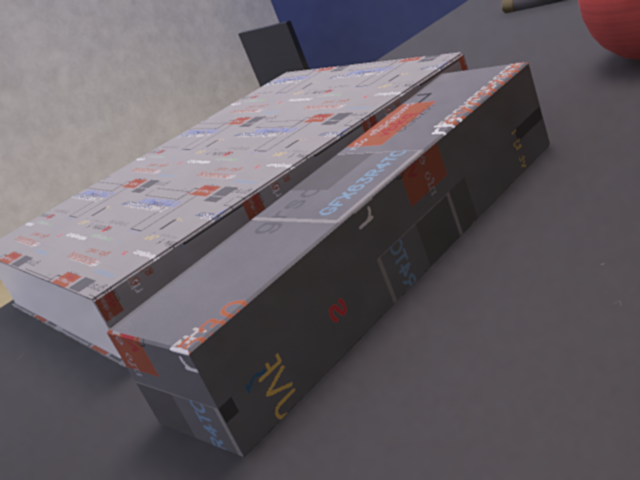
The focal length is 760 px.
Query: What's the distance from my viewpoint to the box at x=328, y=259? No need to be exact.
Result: Approx. 10 inches.
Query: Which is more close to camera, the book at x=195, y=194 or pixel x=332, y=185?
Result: Pixel x=332, y=185.
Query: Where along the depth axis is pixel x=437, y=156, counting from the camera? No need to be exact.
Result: Approx. 11 inches.
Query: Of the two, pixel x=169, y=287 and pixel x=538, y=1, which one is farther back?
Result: Pixel x=538, y=1.
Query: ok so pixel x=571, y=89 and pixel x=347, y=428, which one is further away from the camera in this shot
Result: Pixel x=571, y=89.
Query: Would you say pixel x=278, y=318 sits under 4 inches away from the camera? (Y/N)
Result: N.
